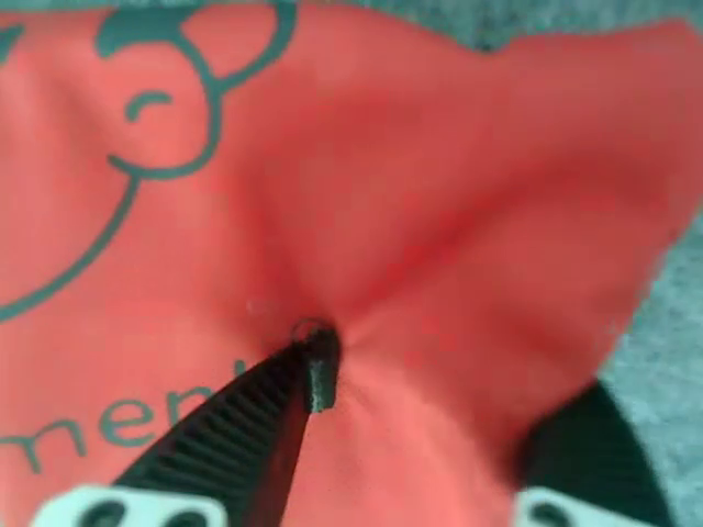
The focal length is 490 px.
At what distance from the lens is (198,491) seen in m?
0.08

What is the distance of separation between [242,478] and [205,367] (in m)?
0.06

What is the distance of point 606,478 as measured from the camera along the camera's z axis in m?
0.08

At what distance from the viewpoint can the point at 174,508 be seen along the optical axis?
74mm

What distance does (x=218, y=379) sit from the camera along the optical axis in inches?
5.29

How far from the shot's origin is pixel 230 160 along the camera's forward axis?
11.1 centimetres

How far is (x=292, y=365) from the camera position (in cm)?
11.5

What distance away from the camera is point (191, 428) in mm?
92

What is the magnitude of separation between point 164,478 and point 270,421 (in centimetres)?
2.1

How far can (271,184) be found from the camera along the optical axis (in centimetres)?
11.4

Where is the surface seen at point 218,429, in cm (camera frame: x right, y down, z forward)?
(-2.7, 3.1, 9.3)

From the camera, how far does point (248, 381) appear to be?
4.22 inches

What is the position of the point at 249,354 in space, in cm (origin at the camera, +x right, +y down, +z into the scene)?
(-3.0, 2.4, 13.3)

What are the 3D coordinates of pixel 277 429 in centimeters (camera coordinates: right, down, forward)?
(-1.6, 3.2, 9.5)
